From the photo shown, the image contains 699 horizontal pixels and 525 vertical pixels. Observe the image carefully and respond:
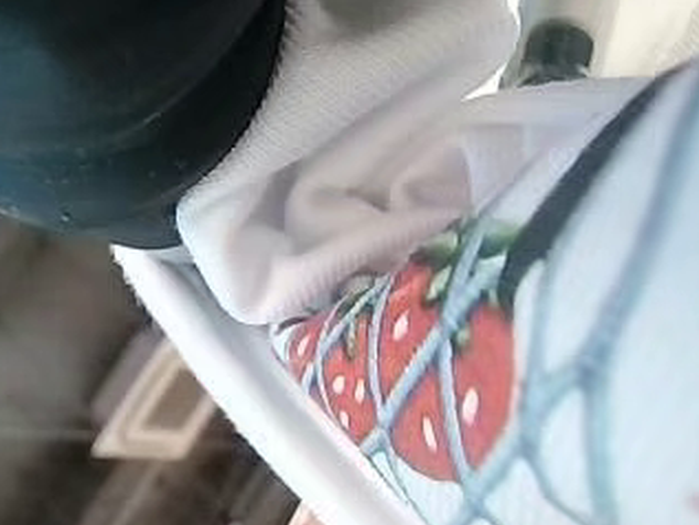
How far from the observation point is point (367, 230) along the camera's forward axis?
0.293ft

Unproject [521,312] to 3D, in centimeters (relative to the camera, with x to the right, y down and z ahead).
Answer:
(2.0, 0.6, 8.0)

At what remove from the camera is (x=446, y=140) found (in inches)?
3.31

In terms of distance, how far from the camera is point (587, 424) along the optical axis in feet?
0.256

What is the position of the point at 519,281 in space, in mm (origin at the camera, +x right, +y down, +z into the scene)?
(19, 2, 81)

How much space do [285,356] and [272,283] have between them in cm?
1.1

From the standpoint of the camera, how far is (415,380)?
3.36 inches

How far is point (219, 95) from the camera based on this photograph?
6.7 cm

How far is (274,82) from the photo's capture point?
0.073m

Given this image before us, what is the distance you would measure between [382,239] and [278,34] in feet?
0.097

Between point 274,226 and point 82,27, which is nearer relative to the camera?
point 82,27

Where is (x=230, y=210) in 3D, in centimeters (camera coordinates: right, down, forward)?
(-1.3, -0.6, 7.5)

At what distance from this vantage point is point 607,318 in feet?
0.245

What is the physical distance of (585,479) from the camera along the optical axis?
7.8 cm

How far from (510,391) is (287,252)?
3.1 centimetres

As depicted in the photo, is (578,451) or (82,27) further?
(578,451)

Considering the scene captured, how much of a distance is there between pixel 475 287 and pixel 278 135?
0.097ft

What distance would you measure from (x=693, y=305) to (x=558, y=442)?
0.020 meters

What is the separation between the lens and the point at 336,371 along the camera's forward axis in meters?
0.088

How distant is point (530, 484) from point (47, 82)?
0.209 ft
